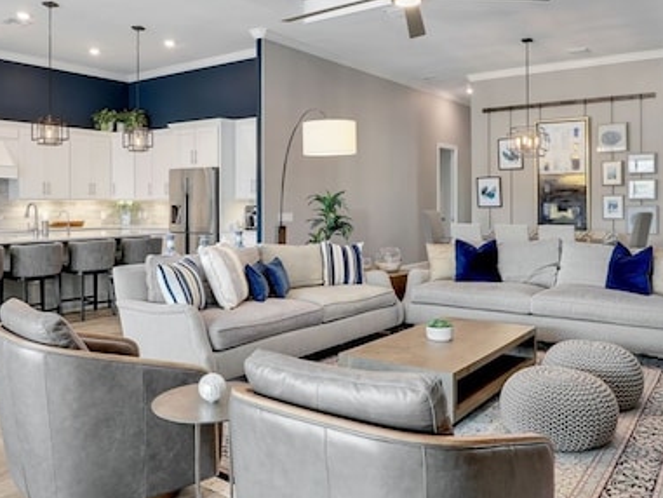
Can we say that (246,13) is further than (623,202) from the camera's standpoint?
No

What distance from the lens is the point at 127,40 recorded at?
719 cm

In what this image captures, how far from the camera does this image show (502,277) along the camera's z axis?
5823 mm

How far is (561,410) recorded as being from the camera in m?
3.09

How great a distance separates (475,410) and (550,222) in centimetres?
578

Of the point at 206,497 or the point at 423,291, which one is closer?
the point at 206,497

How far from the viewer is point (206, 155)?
790 centimetres

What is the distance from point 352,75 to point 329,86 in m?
0.61

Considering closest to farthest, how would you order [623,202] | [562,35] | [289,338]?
[289,338], [562,35], [623,202]

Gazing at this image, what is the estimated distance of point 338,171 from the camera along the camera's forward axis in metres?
8.41

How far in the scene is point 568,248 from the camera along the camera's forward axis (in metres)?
5.62

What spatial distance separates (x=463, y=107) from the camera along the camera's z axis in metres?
12.0

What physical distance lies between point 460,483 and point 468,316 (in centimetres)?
399

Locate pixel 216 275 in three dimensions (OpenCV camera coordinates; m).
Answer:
(-0.80, 0.18, 4.35)

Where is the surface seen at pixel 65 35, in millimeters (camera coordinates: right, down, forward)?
(-3100, -2479, 6954)

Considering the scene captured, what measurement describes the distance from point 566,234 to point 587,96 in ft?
8.62

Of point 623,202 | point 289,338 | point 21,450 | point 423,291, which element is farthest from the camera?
point 623,202

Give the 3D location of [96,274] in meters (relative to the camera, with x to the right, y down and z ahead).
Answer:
(-2.60, 0.27, 6.85)

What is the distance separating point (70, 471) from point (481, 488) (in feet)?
5.14

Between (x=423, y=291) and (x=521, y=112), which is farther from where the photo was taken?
(x=521, y=112)

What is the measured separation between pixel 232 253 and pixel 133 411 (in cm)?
225

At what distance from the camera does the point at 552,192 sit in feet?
29.2

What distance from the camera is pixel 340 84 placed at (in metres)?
8.32
